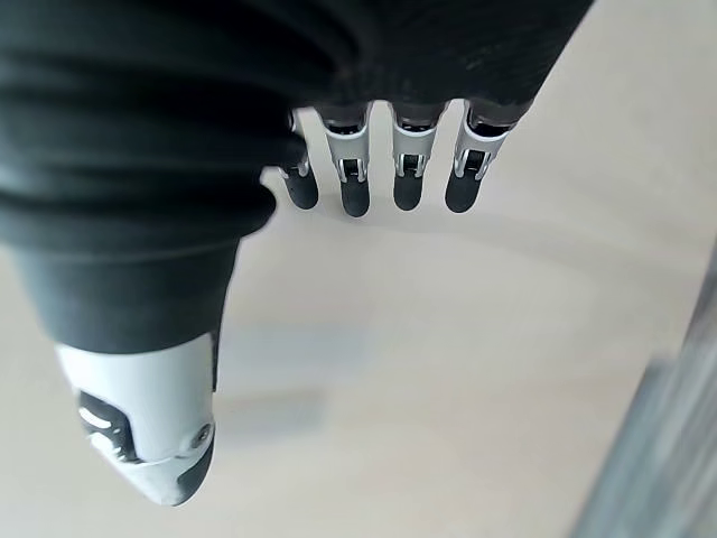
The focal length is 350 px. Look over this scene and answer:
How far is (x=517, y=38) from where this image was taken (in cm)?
6.4

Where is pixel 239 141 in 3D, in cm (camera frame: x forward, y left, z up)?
(4.4, 1.3, 1.8)

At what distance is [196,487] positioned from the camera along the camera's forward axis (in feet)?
0.327

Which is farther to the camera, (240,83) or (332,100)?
(332,100)

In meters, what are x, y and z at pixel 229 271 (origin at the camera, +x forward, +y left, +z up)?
(0.058, 0.019, 0.002)

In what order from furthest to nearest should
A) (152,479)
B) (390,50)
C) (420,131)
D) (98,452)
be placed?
(98,452), (420,131), (152,479), (390,50)

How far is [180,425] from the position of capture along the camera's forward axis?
0.226 feet

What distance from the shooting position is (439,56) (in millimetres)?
63

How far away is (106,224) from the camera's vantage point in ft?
0.131

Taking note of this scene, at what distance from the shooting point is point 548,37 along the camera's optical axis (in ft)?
0.206

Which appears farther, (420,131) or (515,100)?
(420,131)

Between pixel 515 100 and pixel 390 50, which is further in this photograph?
pixel 515 100

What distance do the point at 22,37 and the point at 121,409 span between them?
5.3cm

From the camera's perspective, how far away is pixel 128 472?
76mm

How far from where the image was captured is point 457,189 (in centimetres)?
19.7

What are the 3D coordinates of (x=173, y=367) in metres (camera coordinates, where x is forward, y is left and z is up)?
(0.059, 0.028, -0.014)

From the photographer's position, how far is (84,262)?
4.3 centimetres

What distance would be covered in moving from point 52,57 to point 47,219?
0.055 feet

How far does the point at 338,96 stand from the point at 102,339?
2.14 inches

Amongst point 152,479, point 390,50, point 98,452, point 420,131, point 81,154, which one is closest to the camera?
point 81,154

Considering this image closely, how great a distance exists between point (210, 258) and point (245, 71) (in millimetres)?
25

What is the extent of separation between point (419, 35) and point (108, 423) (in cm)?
8.3
